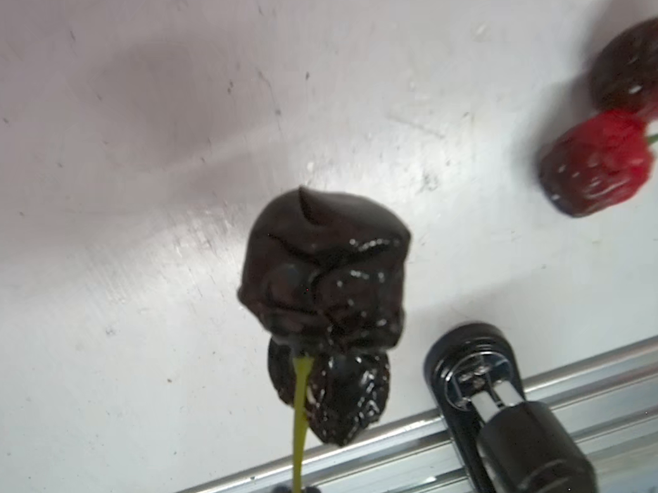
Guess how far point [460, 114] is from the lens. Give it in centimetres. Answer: 14.1 cm
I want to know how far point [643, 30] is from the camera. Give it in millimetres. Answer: 128 mm
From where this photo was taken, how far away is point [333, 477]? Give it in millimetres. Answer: 201 mm
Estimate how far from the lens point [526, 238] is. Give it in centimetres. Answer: 16.6 cm
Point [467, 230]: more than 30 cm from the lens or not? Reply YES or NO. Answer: NO
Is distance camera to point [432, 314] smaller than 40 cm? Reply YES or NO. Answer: YES
